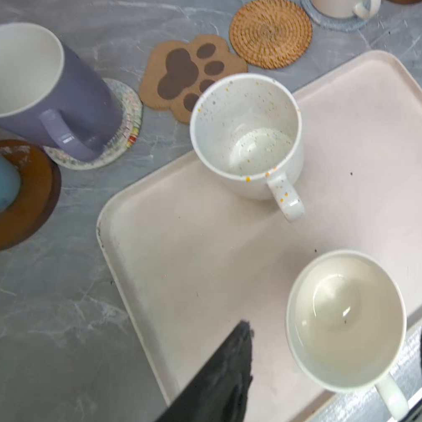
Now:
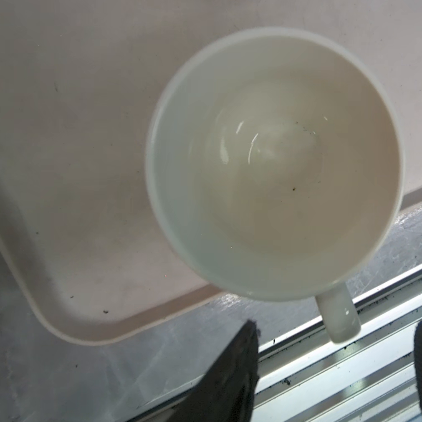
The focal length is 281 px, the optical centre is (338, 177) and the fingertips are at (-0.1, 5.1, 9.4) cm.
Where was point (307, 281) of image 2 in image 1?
[369, 376]
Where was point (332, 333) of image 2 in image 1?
[392, 409]
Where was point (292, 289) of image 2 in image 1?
[362, 381]
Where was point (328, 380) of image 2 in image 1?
out of view
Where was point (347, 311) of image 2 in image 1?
[397, 395]
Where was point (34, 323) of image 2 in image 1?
out of view
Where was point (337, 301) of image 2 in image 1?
[389, 388]
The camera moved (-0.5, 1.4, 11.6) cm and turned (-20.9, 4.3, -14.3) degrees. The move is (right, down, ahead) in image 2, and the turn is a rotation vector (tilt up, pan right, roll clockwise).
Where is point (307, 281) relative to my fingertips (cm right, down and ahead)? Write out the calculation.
Match in image 1: (369, 376)
Lens distortion: small, but non-square pixels can throw off triangulation
Estimated depth ~ 9.8 cm
Right of the camera ~ -1.1 cm
Down from the camera ~ 3.4 cm
From the fingertips = (right, down, depth) - fingertips = (-1.1, 3.4, 9.8) - (-0.1, 5.1, 9.4) = (-1.0, -1.7, 0.4) cm
Is that point where the fingertips would close? maybe
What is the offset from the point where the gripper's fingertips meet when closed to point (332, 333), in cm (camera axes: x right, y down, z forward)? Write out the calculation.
Match in image 1: (392, 409)
Lens distortion: small, but non-square pixels can throw off triangulation
Estimated depth ~ 10.9 cm
Right of the camera ~ -0.2 cm
Down from the camera ~ 5.6 cm
From the fingertips = (right, down, depth) - fingertips = (-0.2, 5.6, 10.9) - (-0.1, 5.1, 9.4) = (-0.1, 0.5, 1.5) cm
Is that point where the fingertips would close? maybe
